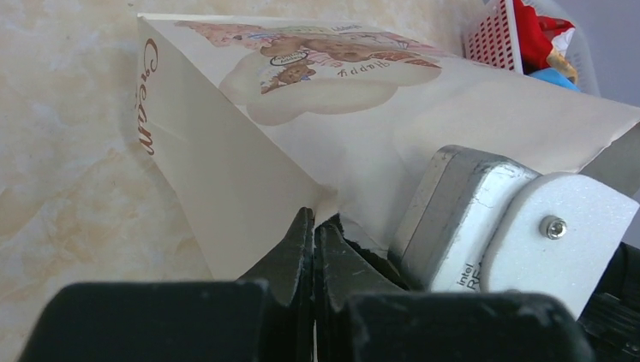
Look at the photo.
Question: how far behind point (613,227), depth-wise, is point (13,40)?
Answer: 18.0cm

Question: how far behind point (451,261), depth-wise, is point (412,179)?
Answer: 3.1cm

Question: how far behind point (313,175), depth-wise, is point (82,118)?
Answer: 15.0cm

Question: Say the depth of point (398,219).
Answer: 11.3cm

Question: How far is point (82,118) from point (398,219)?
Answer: 27.9cm

